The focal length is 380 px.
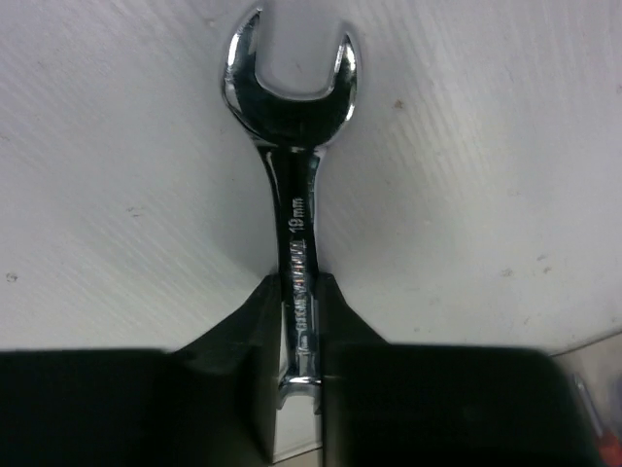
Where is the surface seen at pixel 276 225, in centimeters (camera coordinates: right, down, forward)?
(-1.2, -0.4, 12.7)

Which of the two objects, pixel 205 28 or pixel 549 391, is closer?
pixel 549 391

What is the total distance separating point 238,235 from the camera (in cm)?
13.4

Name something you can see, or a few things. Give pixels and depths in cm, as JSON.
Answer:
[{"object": "white table", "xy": [117, 195], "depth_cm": 12.4}, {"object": "silver open-end wrench", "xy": [292, 195], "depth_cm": 12.0}]

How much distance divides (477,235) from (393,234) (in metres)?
0.031

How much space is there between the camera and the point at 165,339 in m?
0.165

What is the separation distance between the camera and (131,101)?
106mm

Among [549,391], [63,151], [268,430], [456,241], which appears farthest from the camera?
[456,241]

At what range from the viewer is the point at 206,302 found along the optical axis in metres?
0.152

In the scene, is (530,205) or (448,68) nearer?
(448,68)

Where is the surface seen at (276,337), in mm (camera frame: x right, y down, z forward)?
(-10, 27, 105)

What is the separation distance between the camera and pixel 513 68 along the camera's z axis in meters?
0.105

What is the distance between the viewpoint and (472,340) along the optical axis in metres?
0.171

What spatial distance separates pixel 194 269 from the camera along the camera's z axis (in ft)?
0.468

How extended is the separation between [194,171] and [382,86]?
2.45 inches

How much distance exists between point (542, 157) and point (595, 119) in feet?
0.056

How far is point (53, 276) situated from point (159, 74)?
0.299 feet

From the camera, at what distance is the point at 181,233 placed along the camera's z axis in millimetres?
133
